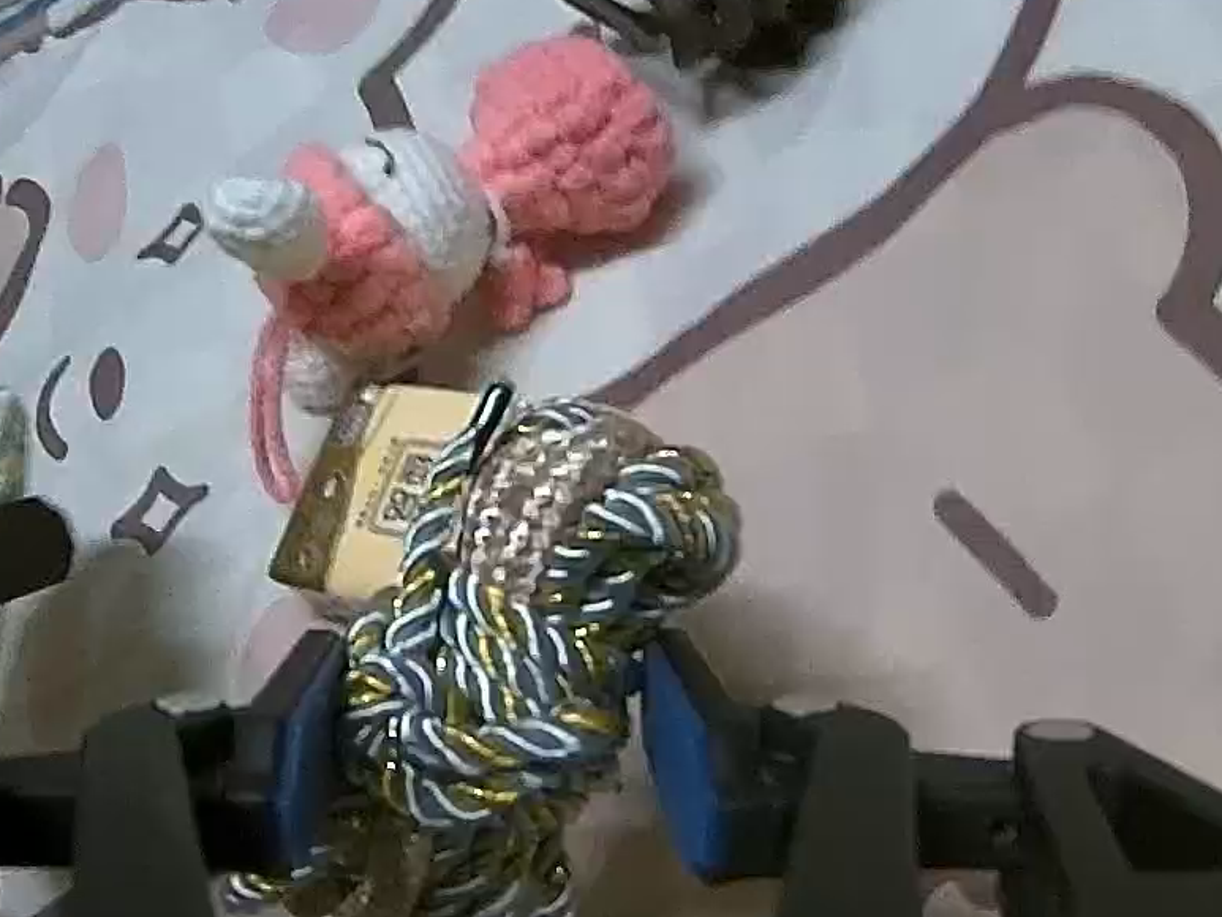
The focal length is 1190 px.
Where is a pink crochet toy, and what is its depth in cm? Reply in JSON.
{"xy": [369, 242], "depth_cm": 25.5}
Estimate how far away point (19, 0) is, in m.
0.553
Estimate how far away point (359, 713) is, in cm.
12.5
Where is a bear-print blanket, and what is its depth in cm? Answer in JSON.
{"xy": [1211, 328], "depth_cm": 21.1}
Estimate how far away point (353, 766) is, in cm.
12.2
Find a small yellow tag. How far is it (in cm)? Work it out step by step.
Location: (361, 498)
Opposite edges: (319, 594), (417, 386)
Size in pixels = sqrt((417 - 319)^2 + (594 - 386)^2) = 230 px
True size ≈ 5.2 cm
Depth = focal length * true size / size in pixels = 1190 * 5.2 / 230 = 26.9 cm
